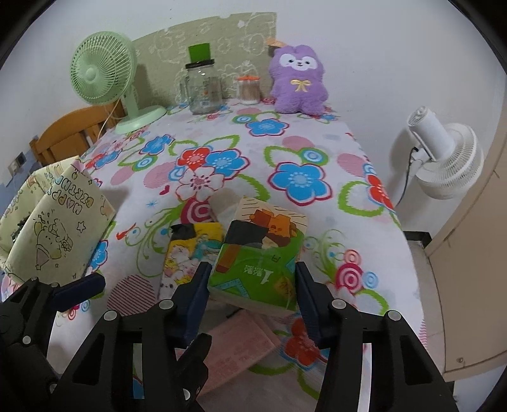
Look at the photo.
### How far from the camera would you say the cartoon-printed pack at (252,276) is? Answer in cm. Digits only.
10.5

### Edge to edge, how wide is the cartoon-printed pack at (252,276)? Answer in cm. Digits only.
4.4

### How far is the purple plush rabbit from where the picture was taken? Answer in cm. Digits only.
35.0

